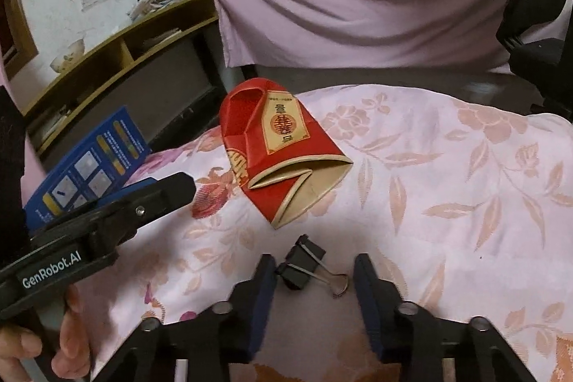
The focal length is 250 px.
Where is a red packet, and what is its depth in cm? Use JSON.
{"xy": [285, 162], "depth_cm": 13.5}
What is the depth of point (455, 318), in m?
0.09
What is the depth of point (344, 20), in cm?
70.8
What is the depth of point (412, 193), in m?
0.13
